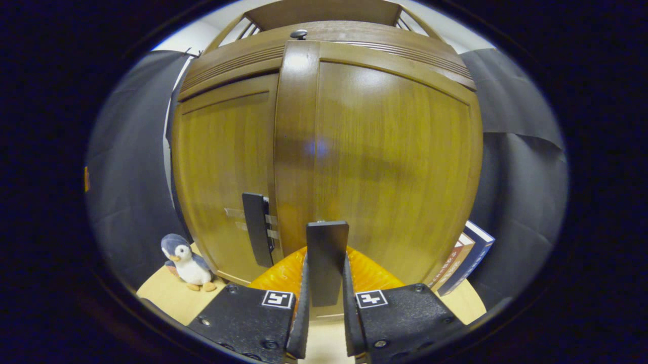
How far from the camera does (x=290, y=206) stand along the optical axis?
0.164 m

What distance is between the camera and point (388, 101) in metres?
0.143

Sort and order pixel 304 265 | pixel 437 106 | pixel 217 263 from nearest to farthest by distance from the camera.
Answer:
pixel 304 265
pixel 437 106
pixel 217 263

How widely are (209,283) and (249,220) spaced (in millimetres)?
453

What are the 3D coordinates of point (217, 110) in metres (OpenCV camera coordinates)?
(-0.166, -0.133, 0.186)

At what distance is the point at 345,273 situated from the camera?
94 mm

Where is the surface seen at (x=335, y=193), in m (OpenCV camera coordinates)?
(0.012, 0.009, 0.171)

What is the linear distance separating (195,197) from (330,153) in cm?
27.2

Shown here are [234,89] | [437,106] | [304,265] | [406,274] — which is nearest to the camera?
[304,265]

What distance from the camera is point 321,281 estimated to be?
0.389 ft

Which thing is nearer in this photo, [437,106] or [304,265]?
[304,265]

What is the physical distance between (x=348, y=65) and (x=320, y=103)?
0.211 feet

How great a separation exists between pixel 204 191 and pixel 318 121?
23.9 centimetres

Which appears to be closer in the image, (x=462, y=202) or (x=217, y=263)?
(x=462, y=202)

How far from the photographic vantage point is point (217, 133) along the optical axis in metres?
0.198

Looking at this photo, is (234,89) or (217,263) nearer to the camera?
(234,89)

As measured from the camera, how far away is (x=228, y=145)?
20.1 centimetres

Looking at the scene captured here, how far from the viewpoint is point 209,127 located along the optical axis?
0.195 m

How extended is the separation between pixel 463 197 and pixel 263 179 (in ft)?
0.958

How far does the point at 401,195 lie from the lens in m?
0.176

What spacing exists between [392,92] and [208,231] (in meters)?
0.409

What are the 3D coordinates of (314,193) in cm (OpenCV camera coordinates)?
(-1.1, 0.9, 16.8)

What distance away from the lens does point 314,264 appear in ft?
0.375
